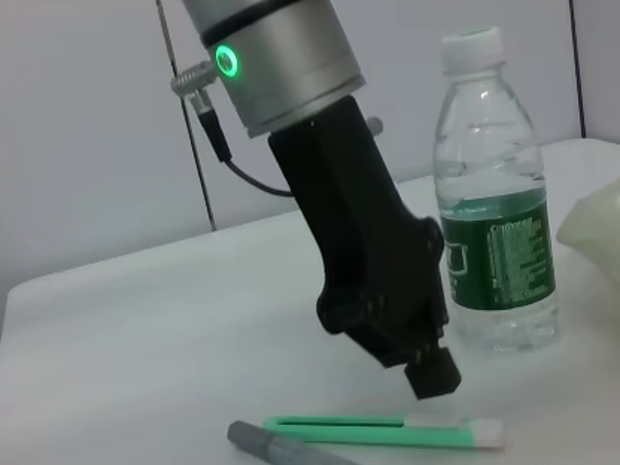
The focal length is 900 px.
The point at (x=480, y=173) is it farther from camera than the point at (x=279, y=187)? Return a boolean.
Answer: false
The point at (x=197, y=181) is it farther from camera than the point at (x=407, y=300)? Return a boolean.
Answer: true
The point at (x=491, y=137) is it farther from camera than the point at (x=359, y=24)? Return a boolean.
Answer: false
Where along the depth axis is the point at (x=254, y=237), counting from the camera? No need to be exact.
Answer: In camera coordinates, the point at (x=254, y=237) has a depth of 33 in.
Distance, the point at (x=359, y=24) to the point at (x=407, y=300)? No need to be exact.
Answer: The straight-line distance between the point at (x=359, y=24) and the point at (x=407, y=300) is 21 in.
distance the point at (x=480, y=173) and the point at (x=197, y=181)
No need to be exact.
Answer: A string stretched from the point at (x=480, y=173) to the point at (x=197, y=181) would measure 17 in.
